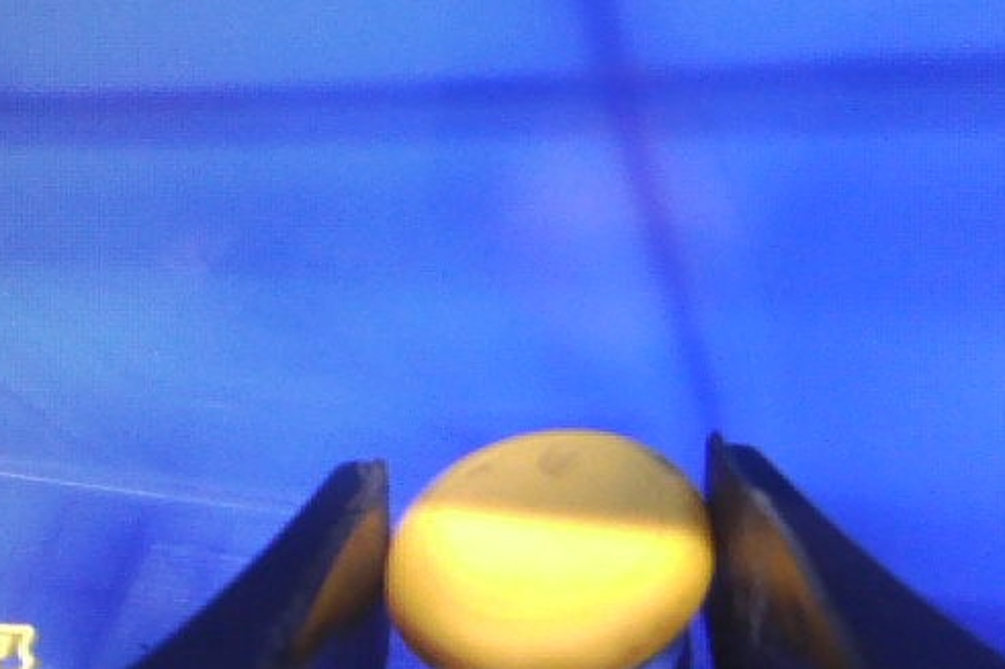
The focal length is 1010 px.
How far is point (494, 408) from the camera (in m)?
0.157
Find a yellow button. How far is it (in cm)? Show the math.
Location: (549, 563)
Opposite edges: (387, 563), (713, 563)
Apparent size = 713 - 387 = 326 px
Physical size ≈ 3.1 cm
Depth = focal length * physical size / apparent size = 1010 * 3.1 / 326 = 9.6 cm
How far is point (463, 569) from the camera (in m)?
0.099
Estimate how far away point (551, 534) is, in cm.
10.2
